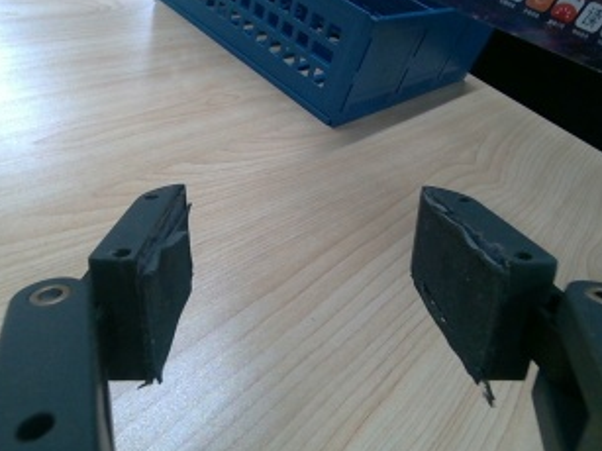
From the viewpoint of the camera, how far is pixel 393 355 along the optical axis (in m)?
0.214

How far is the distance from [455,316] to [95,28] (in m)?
0.382

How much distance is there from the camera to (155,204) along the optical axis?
0.093m

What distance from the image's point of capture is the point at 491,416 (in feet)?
0.677

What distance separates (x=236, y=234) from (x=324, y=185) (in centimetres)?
8.2

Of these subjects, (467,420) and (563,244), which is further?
(563,244)

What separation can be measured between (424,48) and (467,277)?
0.335 meters

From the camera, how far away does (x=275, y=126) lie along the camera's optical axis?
327 mm

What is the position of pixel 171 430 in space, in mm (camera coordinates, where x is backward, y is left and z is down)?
(-161, 50, 79)

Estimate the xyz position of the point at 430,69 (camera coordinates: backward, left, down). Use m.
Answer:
(-0.415, -0.123, -0.150)

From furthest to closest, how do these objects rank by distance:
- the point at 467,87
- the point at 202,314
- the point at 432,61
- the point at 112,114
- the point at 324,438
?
1. the point at 467,87
2. the point at 432,61
3. the point at 112,114
4. the point at 202,314
5. the point at 324,438

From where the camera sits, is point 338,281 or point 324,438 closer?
point 324,438

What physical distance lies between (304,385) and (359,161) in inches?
7.32

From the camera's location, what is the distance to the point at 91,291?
0.073 meters

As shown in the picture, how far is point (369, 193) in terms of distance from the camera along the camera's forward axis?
30.2 centimetres

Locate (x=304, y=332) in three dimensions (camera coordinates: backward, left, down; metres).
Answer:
(-0.208, -0.002, 0.052)

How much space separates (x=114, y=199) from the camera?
230mm

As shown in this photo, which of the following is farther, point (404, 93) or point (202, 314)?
point (404, 93)

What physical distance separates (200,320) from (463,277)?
5.43 inches

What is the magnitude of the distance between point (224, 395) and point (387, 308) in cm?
10.1

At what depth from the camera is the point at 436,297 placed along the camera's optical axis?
10.1 centimetres

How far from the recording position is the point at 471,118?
43.7 centimetres

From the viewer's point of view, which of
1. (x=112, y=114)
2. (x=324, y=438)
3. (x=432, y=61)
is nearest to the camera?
(x=324, y=438)
